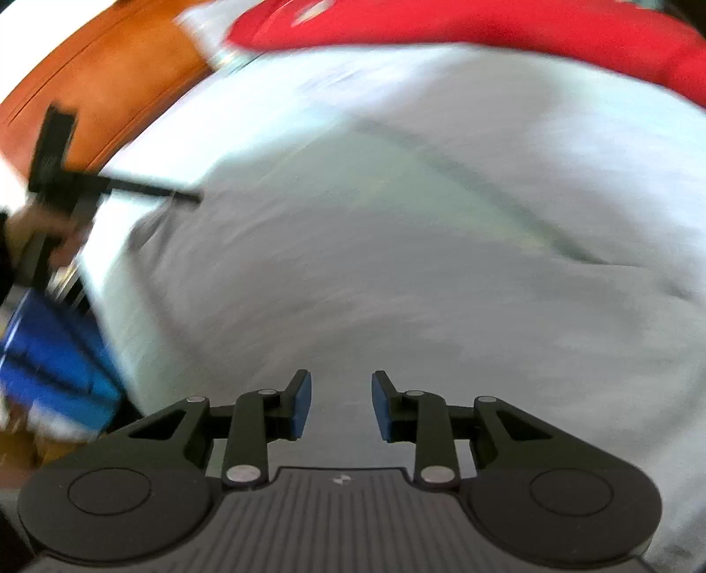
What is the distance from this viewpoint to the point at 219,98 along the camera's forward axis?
0.69m

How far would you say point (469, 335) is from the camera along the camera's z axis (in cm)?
21.4

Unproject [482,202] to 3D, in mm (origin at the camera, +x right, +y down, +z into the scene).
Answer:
(112, -90, 263)

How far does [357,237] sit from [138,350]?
27.4 cm

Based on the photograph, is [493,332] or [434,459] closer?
[434,459]

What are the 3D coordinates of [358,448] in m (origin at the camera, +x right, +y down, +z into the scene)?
(0.003, 0.093, 0.200)

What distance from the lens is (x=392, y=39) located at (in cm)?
51.6

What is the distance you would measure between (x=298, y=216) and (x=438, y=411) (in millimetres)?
276

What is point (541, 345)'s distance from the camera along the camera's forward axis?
0.19m

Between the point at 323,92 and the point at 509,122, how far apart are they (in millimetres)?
326

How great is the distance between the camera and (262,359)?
255 mm

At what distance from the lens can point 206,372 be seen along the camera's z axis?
267mm

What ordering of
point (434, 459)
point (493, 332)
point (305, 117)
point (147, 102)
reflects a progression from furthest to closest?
point (147, 102) → point (305, 117) → point (493, 332) → point (434, 459)

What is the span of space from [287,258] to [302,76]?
0.51 meters

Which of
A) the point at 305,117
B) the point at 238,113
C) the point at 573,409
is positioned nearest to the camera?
the point at 573,409

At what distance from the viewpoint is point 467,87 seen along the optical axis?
14.38 inches

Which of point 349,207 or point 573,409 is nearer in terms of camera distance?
point 573,409

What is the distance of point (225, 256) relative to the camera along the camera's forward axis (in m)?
0.33

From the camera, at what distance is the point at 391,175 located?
313 millimetres

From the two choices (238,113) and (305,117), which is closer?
(305,117)

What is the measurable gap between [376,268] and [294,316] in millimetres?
77

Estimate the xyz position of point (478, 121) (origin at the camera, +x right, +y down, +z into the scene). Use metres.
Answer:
(0.145, -0.214, 0.320)

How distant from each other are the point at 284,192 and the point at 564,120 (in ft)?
1.15
